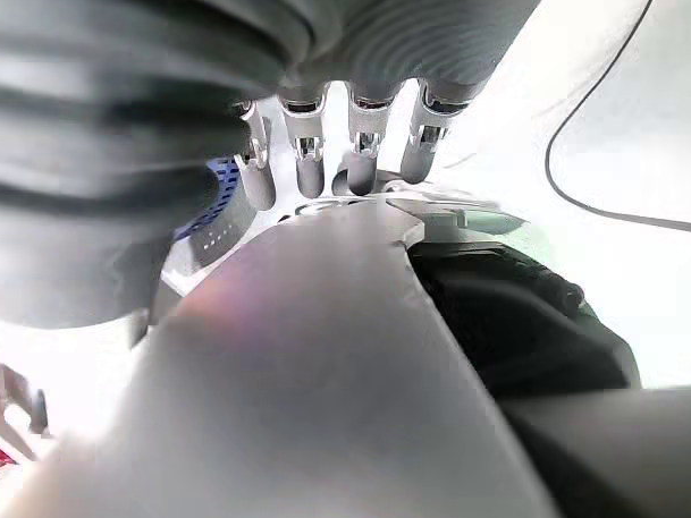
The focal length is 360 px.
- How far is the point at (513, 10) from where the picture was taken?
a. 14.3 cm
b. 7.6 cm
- b
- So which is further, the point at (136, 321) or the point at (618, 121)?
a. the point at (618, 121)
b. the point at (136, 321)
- a
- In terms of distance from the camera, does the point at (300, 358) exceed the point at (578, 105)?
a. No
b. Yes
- a
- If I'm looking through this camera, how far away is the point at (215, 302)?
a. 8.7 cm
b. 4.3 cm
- a
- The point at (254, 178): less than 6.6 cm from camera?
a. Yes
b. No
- b
